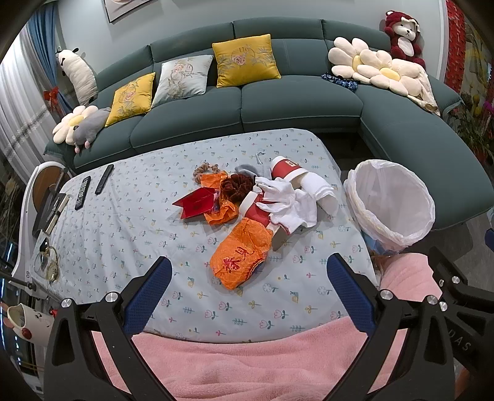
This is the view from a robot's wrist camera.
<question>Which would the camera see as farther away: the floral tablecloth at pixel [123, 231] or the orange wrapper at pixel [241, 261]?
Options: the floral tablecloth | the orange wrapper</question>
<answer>the floral tablecloth</answer>
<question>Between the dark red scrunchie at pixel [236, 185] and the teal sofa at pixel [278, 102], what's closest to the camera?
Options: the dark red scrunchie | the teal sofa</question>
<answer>the dark red scrunchie</answer>
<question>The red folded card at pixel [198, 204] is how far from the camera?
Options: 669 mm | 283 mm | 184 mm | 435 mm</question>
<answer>435 mm</answer>
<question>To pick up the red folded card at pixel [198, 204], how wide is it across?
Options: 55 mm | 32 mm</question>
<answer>55 mm</answer>
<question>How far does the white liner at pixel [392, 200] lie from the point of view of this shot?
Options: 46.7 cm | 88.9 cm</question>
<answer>46.7 cm</answer>
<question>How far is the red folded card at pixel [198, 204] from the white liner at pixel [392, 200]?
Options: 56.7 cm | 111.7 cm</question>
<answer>56.7 cm</answer>
